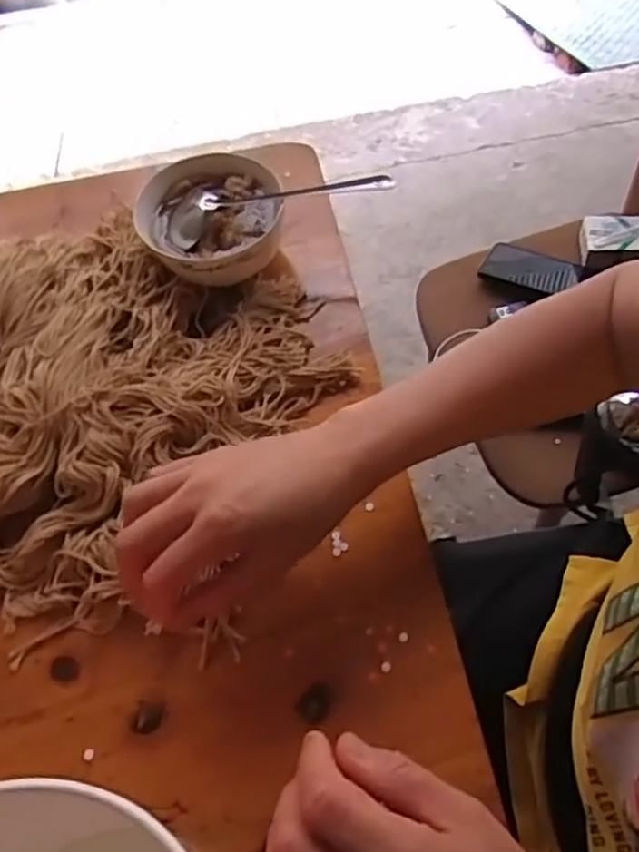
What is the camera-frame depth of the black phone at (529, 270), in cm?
90.6
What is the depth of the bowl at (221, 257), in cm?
53.6
